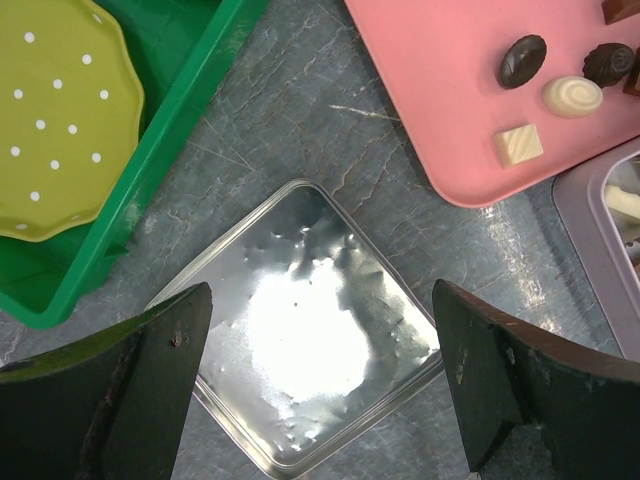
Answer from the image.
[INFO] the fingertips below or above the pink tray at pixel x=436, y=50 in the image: below
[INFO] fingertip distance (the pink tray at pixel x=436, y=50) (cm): 22.0
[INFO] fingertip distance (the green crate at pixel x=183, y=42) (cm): 24.7
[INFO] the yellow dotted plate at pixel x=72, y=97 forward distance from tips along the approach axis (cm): 19.3
